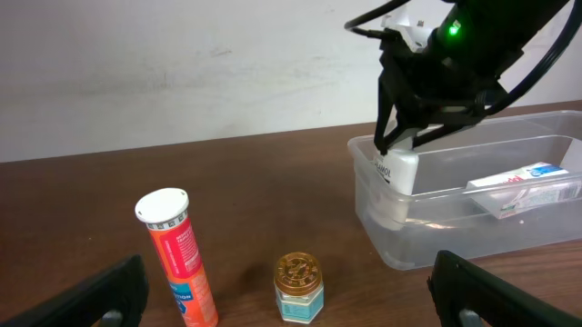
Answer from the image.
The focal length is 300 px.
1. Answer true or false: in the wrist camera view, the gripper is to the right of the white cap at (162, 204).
true
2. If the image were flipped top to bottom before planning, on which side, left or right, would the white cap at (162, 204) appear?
left
